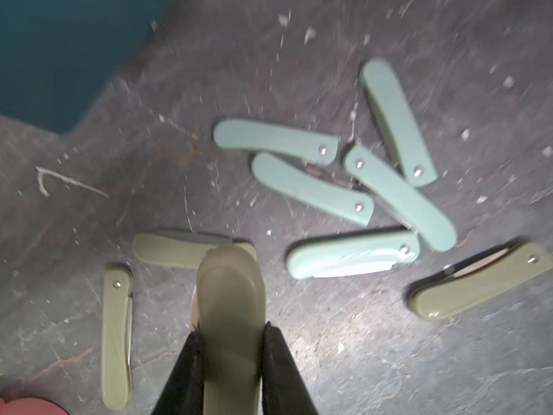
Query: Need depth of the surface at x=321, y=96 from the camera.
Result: ~22.5 cm
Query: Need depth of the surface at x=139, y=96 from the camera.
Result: ~21.3 cm
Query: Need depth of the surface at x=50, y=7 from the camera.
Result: ~9.3 cm
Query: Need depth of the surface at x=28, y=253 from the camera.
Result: ~20.3 cm
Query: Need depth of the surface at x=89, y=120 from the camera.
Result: ~20.9 cm
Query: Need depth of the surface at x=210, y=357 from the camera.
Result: ~8.0 cm
